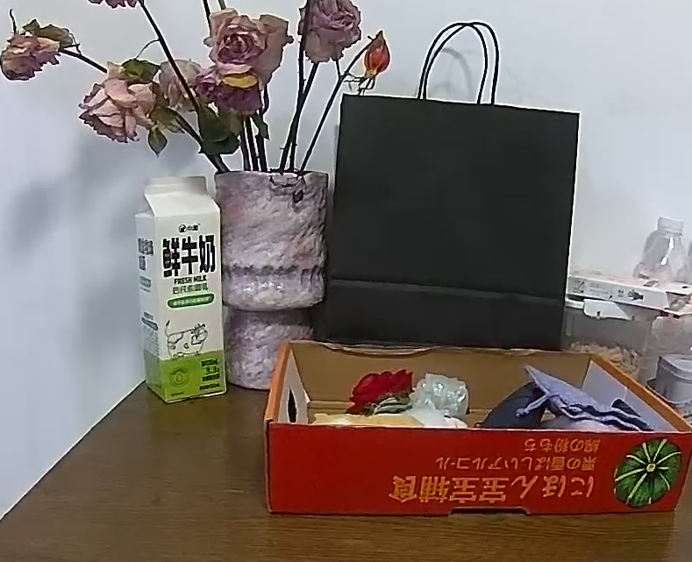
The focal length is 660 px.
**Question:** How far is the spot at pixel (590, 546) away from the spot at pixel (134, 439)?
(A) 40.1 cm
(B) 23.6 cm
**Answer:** (A) 40.1 cm

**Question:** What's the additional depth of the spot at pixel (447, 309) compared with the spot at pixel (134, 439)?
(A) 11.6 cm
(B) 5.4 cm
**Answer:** (A) 11.6 cm

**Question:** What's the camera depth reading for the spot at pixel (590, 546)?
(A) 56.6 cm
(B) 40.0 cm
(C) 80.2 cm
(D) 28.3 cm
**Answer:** (B) 40.0 cm

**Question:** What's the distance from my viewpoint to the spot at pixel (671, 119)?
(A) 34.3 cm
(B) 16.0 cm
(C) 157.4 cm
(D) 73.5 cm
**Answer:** (D) 73.5 cm

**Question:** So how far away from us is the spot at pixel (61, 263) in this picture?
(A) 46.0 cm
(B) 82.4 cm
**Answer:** (B) 82.4 cm

